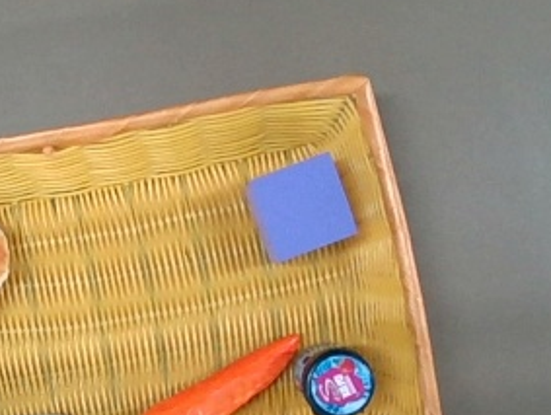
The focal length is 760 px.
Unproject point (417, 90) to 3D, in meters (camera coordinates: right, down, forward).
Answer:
(0.108, -0.088, 0.611)

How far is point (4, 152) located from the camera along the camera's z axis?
0.53m

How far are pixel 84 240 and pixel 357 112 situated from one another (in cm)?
22.6

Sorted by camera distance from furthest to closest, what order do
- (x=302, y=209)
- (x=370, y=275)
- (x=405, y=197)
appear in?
(x=405, y=197) > (x=370, y=275) > (x=302, y=209)

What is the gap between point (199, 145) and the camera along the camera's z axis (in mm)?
567

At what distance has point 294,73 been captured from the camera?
60.5 centimetres

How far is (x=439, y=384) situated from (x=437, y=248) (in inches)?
4.22

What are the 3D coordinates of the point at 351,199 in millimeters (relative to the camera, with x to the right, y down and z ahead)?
(55, -4, 571)

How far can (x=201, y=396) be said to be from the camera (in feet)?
1.79

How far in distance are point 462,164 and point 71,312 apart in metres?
0.33

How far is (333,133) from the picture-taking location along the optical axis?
57.2 centimetres

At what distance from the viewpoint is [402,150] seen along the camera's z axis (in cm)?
60.6

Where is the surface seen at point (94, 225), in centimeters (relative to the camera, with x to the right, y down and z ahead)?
(-14.1, 1.4, 58.1)

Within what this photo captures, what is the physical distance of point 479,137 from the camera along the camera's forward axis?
612mm

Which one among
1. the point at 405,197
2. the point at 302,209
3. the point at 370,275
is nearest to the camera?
the point at 302,209

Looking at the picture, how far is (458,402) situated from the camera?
59.3 centimetres

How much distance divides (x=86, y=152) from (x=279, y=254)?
0.16 metres

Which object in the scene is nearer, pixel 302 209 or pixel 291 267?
pixel 302 209

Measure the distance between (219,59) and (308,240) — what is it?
0.550 feet

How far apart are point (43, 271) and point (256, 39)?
243 millimetres

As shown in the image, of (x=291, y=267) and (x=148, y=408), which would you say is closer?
(x=148, y=408)

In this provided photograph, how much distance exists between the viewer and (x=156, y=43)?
0.60m

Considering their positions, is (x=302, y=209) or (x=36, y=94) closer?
(x=302, y=209)
